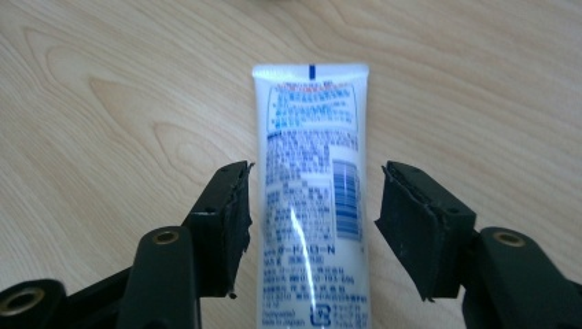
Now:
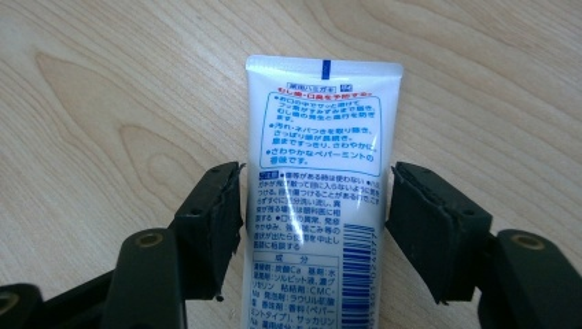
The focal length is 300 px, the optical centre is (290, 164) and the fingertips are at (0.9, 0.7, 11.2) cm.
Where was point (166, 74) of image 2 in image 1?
[191, 86]
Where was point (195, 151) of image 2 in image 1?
[214, 138]
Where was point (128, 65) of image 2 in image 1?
[161, 81]
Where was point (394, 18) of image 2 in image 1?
[359, 39]
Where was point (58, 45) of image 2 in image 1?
[107, 72]
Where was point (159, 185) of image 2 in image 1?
[186, 165]
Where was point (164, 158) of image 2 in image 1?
[189, 145]
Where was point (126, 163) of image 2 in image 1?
[159, 151]
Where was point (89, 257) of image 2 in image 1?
[126, 225]
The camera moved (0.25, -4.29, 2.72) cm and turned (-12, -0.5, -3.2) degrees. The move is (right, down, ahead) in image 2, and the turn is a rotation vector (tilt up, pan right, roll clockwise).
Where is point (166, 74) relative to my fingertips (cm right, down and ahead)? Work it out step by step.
In image 1: (191, 86)
Lens distortion: small
With the camera's turn undone = (191, 86) rotated by (12, 0.5, 3.2) degrees = (192, 8)
Parallax in y = 8 - 74 = -66 px
Pixels from centre = 8 - 164 = -156 px
Depth = (focal length * move down - pixels from centre * move ahead) / parallax = (300 * (-4.29) - (-156) * 2.72) / (-66) = (-1287 - (-424.32)) / (-66) = -862.68 / (-66) = 13.1 cm
Right of the camera = (x - centre x) * depth / focal length = (166 - 290) * 13.1 / 300 = -5.4 cm
Down from the camera = (y - centre y) * depth / focal length = (74 - 164) * 13.1 / 300 = -3.9 cm
Offset = (right, down, depth) - fingertips = (-5.4, -3.9, 13.1) - (0.9, 0.7, 11.2) = (-6.3, -4.6, 1.9) cm
Would the fingertips close on that exact spot? no
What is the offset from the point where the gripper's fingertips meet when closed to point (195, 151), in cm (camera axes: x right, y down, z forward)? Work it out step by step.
In image 1: (214, 138)
Lens distortion: small
With the camera's turn undone = (214, 138) rotated by (12, 0.5, 3.2) degrees = (217, 68)
Parallax in y = 68 - 151 = -83 px
Pixels from centre = 68 - 164 = -96 px
Depth = (focal length * move down - pixels from centre * move ahead) / parallax = (300 * (-4.29) - (-96) * 2.72) / (-83) = (-1287 - (-261.12)) / (-83) = -1025.88 / (-83) = 12.4 cm
Right of the camera = (x - centre x) * depth / focal length = (195 - 290) * 12.4 / 300 = -3.9 cm
Down from the camera = (y - centre y) * depth / focal length = (151 - 164) * 12.4 / 300 = -0.5 cm
Offset = (right, down, depth) - fingertips = (-3.9, -0.5, 12.4) - (0.9, 0.7, 11.2) = (-4.8, -1.2, 1.2) cm
Would the fingertips close on that exact spot? maybe
